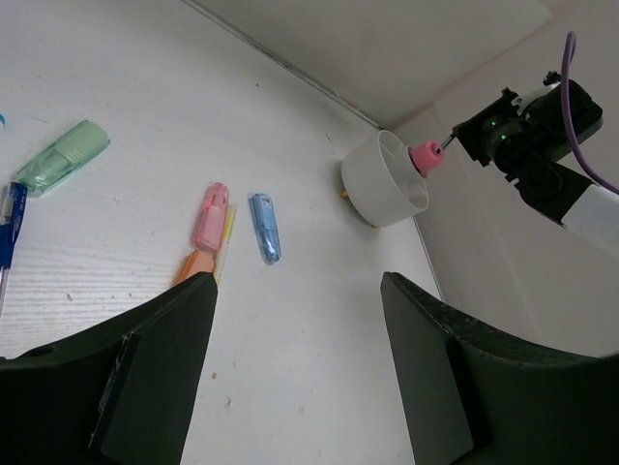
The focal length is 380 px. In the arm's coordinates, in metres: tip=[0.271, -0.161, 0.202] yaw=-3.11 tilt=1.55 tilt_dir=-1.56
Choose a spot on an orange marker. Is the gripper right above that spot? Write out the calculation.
Orange marker: pixel (194, 264)
Going straight down, the gripper lands at: (99, 382)
Gap right in the image ≈ 0.043 m
Gap up in the image ≈ 0.110 m
Image right, in the arm's axes = (cos(yaw), sin(yaw)) = (cos(-3.11), sin(-3.11)) = (-1.000, -0.032)
Image up, in the arm's axes = (-sin(yaw), cos(yaw)) = (0.032, -1.000)
Move = gap right · image right + gap up · image up = 0.043 · (-1.000, -0.032) + 0.110 · (0.032, -1.000) = (-0.039, -0.111) m
Target = tip + move = (0.271, -0.161) + (-0.039, -0.111) = (0.232, -0.272) m
Length of the move = √((-0.039)² + (-0.111)²) = 0.118 m
Lined up (within 0.02 m)? 0.118 ≥ 0.02, so no
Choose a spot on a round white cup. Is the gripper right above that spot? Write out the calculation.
Round white cup: pixel (387, 178)
Going straight down, the gripper lands at: (99, 382)
Gap right in the image ≈ 0.276 m
Gap up in the image ≈ 0.334 m
Image right, in the arm's axes = (cos(yaw), sin(yaw)) = (cos(-3.11), sin(-3.11)) = (-1.000, -0.032)
Image up, in the arm's axes = (-sin(yaw), cos(yaw)) = (0.032, -1.000)
Move = gap right · image right + gap up · image up = 0.276 · (-1.000, -0.032) + 0.334 · (0.032, -1.000) = (-0.265, -0.343) m
Target = tip + move = (0.271, -0.161) + (-0.265, -0.343) = (0.006, -0.504) m
Length of the move = √((-0.265)² + (-0.343)²) = 0.433 m
Lined up (within 0.02 m)? 0.433 ≥ 0.02, so no
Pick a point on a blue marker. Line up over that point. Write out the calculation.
Blue marker: pixel (266, 228)
Going straight down, the gripper lands at: (99, 382)
Gap right in the image ≈ 0.120 m
Gap up in the image ≈ 0.195 m
Image right, in the arm's axes = (cos(yaw), sin(yaw)) = (cos(-3.11), sin(-3.11)) = (-1.000, -0.032)
Image up, in the arm's axes = (-sin(yaw), cos(yaw)) = (0.032, -1.000)
Move = gap right · image right + gap up · image up = 0.120 · (-1.000, -0.032) + 0.195 · (0.032, -1.000) = (-0.114, -0.199) m
Target = tip + move = (0.271, -0.161) + (-0.114, -0.199) = (0.157, -0.360) m
Length of the move = √((-0.114)² + (-0.199)²) = 0.229 m
Lined up already (within 0.02 m)? 0.229 ≥ 0.02, so no
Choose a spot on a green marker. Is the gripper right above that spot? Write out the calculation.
Green marker: pixel (63, 158)
Going straight down, the gripper lands at: (99, 382)
Gap right in the image ≈ -0.082 m
Gap up in the image ≈ 0.147 m
Image right, in the arm's axes = (cos(yaw), sin(yaw)) = (cos(-3.11), sin(-3.11)) = (-1.000, -0.032)
Image up, in the arm's axes = (-sin(yaw), cos(yaw)) = (0.032, -1.000)
Move = gap right · image right + gap up · image up = -0.082 · (-1.000, -0.032) + 0.147 · (0.032, -1.000) = (0.087, -0.144) m
Target = tip + move = (0.271, -0.161) + (0.087, -0.144) = (0.358, -0.305) m
Length of the move = √(0.087² + (-0.144)²) = 0.168 m
Lined up (within 0.02 m)? 0.168 ≥ 0.02, so no
